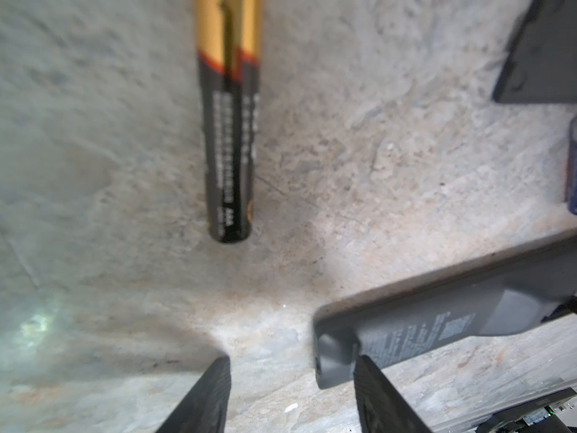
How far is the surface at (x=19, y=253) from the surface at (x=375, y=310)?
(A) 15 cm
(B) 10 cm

B

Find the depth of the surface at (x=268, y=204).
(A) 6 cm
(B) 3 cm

A

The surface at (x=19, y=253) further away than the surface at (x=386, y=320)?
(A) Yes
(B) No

B

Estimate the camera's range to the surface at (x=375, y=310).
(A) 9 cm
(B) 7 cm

A

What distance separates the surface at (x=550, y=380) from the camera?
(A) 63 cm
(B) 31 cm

B

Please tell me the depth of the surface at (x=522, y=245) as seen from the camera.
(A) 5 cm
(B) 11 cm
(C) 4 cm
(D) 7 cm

B

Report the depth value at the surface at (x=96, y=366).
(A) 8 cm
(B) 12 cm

A

